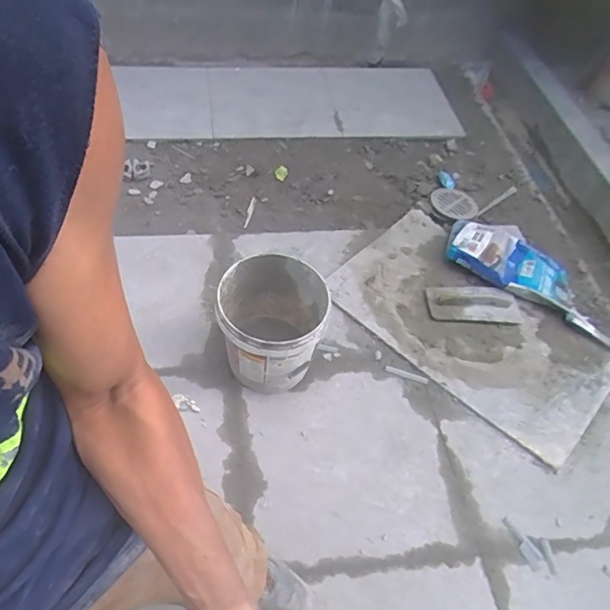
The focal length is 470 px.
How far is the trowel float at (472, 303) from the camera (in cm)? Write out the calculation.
Edges: (426, 302), (518, 306)
Actual size ≈ 31.8 cm
Apparent size = √((518 − 426)² + (306 − 302)²) = 92 px
Distance from the camera = focal length × actual size ÷ apparent size = 470 × 31.8 ÷ 92 = 162.5 cm
